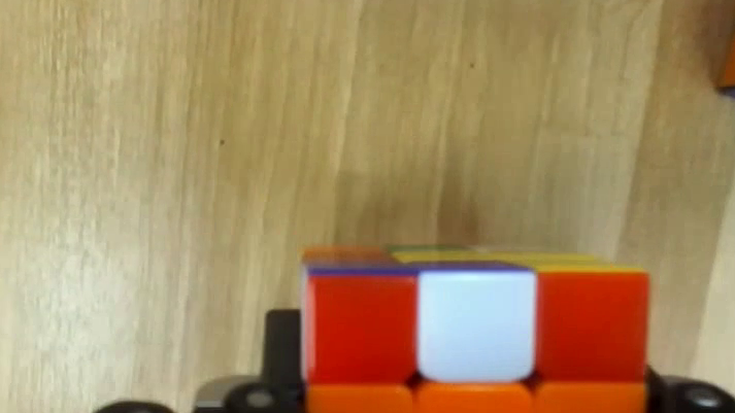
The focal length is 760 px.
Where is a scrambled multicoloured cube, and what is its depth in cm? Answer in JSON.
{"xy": [473, 343], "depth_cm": 12.4}
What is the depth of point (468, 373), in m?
0.124
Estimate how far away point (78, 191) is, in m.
0.206
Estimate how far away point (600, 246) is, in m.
0.204
